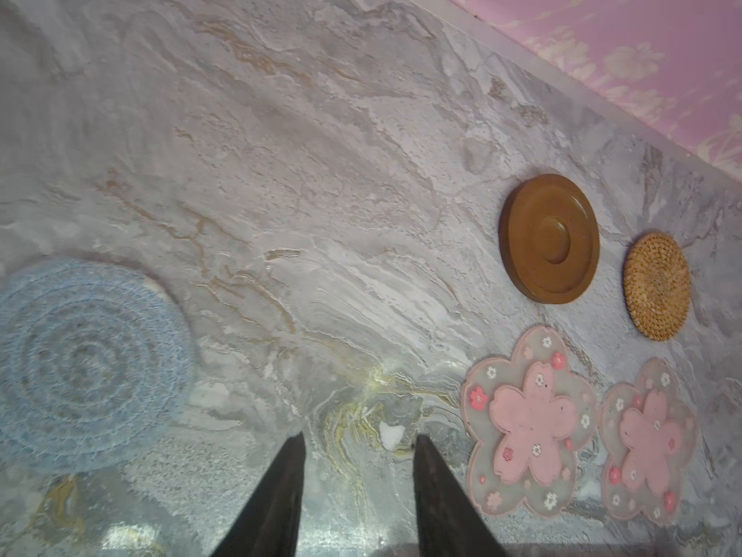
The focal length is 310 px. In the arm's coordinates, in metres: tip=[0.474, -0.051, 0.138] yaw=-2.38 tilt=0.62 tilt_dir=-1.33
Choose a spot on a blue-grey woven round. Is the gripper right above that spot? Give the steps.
Blue-grey woven round: at (73, 362)
Spot straight below the gripper: (294, 366)
Error right in the picture ≈ -0.120 m
Error up in the picture ≈ 0.011 m
Picture right, in the arm's axes = (cos(yaw), sin(yaw)) = (cos(-2.38), sin(-2.38)) = (-0.724, -0.690)
Picture up, in the arm's axes = (-sin(yaw), cos(yaw)) = (0.690, -0.724)
Move = error right * picture right + error up * picture up = -0.120 * (-0.724, -0.690) + 0.011 * (0.690, -0.724) = (0.094, 0.075) m
New position = tip + move = (0.474, -0.051) + (0.094, 0.075) = (0.568, 0.024) m
Distance to move = sqrt(0.094^2 + 0.075^2) = 0.120 m
Lined up (within 0.02 m)? 0.120 >= 0.02, so no
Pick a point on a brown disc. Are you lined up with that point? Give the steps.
Brown disc: at (549, 240)
Spot straight below the gripper: (294, 366)
Error right in the picture ≈ 0.224 m
Error up in the picture ≈ 0.089 m
Picture right, in the arm's axes = (cos(yaw), sin(yaw)) = (cos(-2.38), sin(-2.38)) = (-0.724, -0.690)
Picture up, in the arm's axes = (-sin(yaw), cos(yaw)) = (0.690, -0.724)
Move = error right * picture right + error up * picture up = 0.224 * (-0.724, -0.690) + 0.089 * (0.690, -0.724) = (-0.101, -0.219) m
New position = tip + move = (0.474, -0.051) + (-0.101, -0.219) = (0.373, -0.270) m
Distance to move = sqrt((-0.101)^2 + (-0.219)^2) = 0.241 m
Lined up (within 0.02 m)? 0.241 >= 0.02, so no
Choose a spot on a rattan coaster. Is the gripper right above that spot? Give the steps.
Rattan coaster: at (657, 271)
Spot straight below the gripper: (294, 366)
Error right in the picture ≈ 0.380 m
Error up in the picture ≈ 0.064 m
Picture right, in the arm's axes = (cos(yaw), sin(yaw)) = (cos(-2.38), sin(-2.38)) = (-0.724, -0.690)
Picture up, in the arm's axes = (-sin(yaw), cos(yaw)) = (0.690, -0.724)
Move = error right * picture right + error up * picture up = 0.380 * (-0.724, -0.690) + 0.064 * (0.690, -0.724) = (-0.231, -0.309) m
New position = tip + move = (0.474, -0.051) + (-0.231, -0.309) = (0.243, -0.360) m
Distance to move = sqrt((-0.231)^2 + (-0.309)^2) = 0.386 m
Lined up (within 0.02 m)? 0.386 >= 0.02, so no
